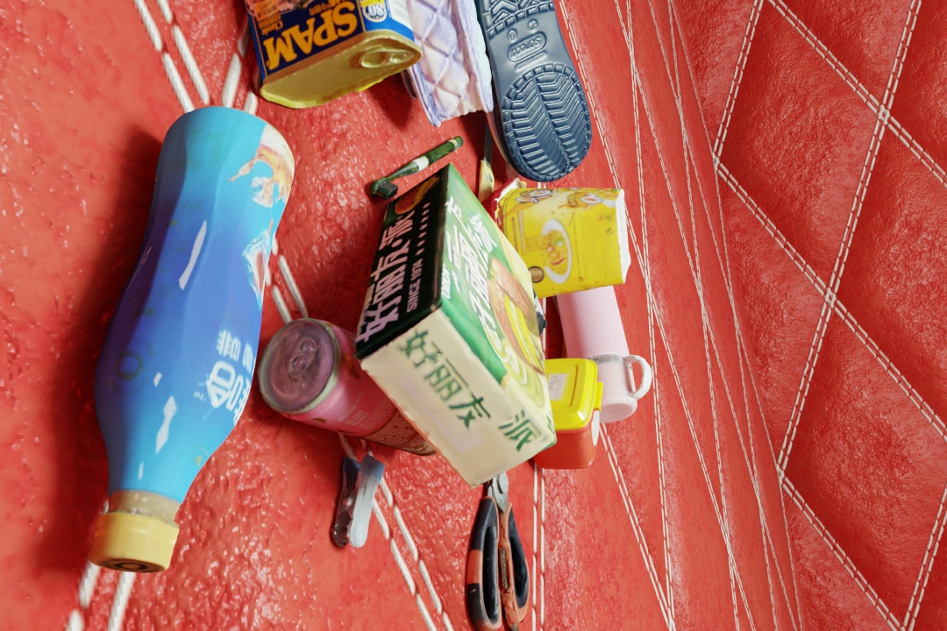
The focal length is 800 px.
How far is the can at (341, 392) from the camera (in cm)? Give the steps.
Edge pixels: (264, 400), (433, 449)
Actual span across the view ~ 10.9 cm
Span in the image = sqrt((433 - 264)**2 + (449 - 400)**2) = 176 px
Distance from the camera = focal length * actual span / span in the image = 800 * 10.9 / 176 = 49.5 cm
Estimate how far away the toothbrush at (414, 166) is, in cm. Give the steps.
Edge pixels: (369, 195), (463, 142)
Actual span across the view ~ 9.0 cm
Span in the image = sqrt((463 - 369)**2 + (195 - 142)**2) = 108 px
Distance from the camera = focal length * actual span / span in the image = 800 * 9.0 / 108 = 66.7 cm
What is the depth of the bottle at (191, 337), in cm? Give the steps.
Edge pixels: (244, 111), (127, 572)
Actual span across the view ~ 21.8 cm
Span in the image = sqrt((244 - 127)**2 + (572 - 111)**2) = 476 px
Distance from the camera = focal length * actual span / span in the image = 800 * 21.8 / 476 = 36.6 cm
